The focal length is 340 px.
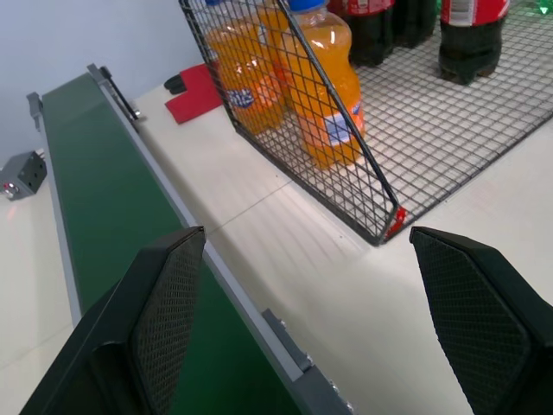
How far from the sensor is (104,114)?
0.441m

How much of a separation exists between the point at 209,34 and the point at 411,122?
230 millimetres

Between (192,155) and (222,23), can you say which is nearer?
(222,23)

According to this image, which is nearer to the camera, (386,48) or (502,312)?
(502,312)

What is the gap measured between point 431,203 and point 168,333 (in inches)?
10.54

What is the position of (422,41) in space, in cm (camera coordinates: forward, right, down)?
(44.5, 19.3, -22.2)

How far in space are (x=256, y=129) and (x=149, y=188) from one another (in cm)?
16.0

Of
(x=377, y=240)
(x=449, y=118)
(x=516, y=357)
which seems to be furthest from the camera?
(x=449, y=118)

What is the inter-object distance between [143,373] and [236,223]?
0.276 metres

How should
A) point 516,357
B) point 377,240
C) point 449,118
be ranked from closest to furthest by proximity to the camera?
point 516,357 → point 377,240 → point 449,118

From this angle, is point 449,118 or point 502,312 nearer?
point 502,312

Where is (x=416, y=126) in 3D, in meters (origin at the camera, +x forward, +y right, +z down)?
(0.360, 0.149, -0.087)

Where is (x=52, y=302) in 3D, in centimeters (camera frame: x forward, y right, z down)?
(34.5, -23.0, 9.6)

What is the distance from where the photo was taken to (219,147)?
0.424 meters

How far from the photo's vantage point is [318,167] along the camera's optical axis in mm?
347

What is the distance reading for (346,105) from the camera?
0.290 m

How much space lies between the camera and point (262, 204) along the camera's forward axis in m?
0.342

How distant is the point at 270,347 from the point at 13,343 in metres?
0.304

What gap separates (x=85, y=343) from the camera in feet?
0.191

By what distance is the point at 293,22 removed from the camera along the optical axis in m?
0.192

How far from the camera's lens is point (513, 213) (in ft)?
0.863

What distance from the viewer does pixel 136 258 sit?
76mm

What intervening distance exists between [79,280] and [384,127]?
0.320 m
